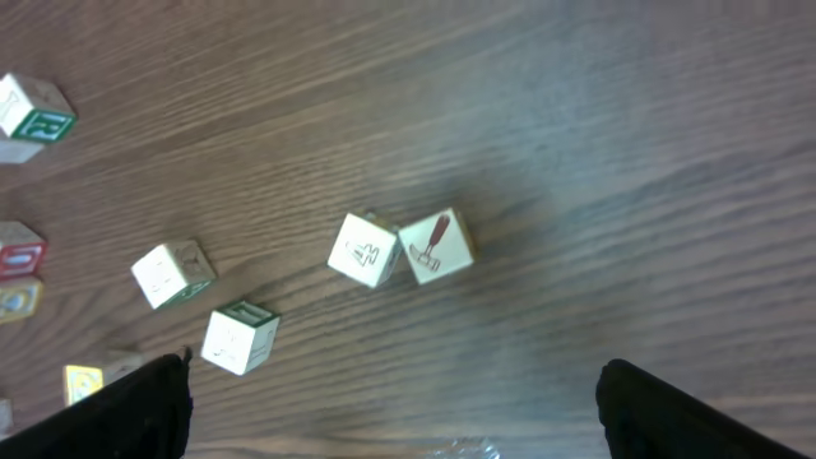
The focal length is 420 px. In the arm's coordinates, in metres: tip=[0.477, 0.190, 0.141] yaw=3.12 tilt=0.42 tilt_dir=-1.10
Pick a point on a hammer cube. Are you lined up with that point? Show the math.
Hammer cube: pixel (435, 242)
Spot straight below the gripper: (458, 274)
Error right in the image ≈ -0.009 m
Error up in the image ≈ 0.021 m
Image right, in the arm's axes = (cos(yaw), sin(yaw)) = (cos(3.12), sin(3.12)) = (-1.000, 0.022)
Image up, in the arm's axes = (-sin(yaw), cos(yaw)) = (-0.022, -1.000)
Move = error right * image right + error up * image up = -0.009 * (-1.000, 0.022) + 0.021 * (-0.022, -1.000) = (0.009, -0.021) m
Goal = tip + move = (0.477, 0.190) + (0.009, -0.021) = (0.486, 0.169) m
Length of the move = sqrt(0.009^2 + (-0.021)^2) = 0.023 m
Lined up (within 0.02 m)? 0.023 >= 0.02, so no
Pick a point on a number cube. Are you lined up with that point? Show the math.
Number cube: pixel (366, 249)
Spot straight below the gripper: (458, 274)
Error right in the image ≈ -0.045 m
Error up in the image ≈ 0.017 m
Image right, in the arm's axes = (cos(yaw), sin(yaw)) = (cos(3.12), sin(3.12)) = (-1.000, 0.022)
Image up, in the arm's axes = (-sin(yaw), cos(yaw)) = (-0.022, -1.000)
Move = error right * image right + error up * image up = -0.045 * (-1.000, 0.022) + 0.017 * (-0.022, -1.000) = (0.045, -0.018) m
Goal = tip + move = (0.477, 0.190) + (0.045, -0.018) = (0.522, 0.172) m
Length of the move = sqrt(0.045^2 + (-0.018)^2) = 0.048 m
Lined up (within 0.02 m)? 0.048 >= 0.02, so no
